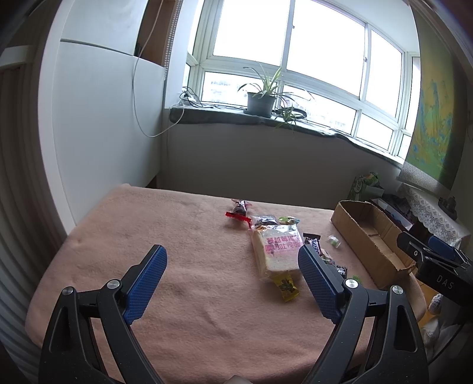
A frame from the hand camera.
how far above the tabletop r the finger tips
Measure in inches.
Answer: ~5.9 inches
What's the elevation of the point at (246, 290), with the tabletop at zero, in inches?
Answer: ~0.0 inches
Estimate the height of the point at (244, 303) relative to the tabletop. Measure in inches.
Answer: ~0.0 inches
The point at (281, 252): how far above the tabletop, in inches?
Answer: ~1.4 inches
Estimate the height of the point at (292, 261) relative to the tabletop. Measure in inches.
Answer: ~1.3 inches
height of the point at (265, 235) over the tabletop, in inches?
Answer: ~1.4 inches
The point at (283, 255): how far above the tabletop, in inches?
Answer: ~1.4 inches
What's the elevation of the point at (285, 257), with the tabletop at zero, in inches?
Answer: ~1.3 inches
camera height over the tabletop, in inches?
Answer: ~9.6 inches
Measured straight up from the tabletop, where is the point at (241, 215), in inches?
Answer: ~0.7 inches
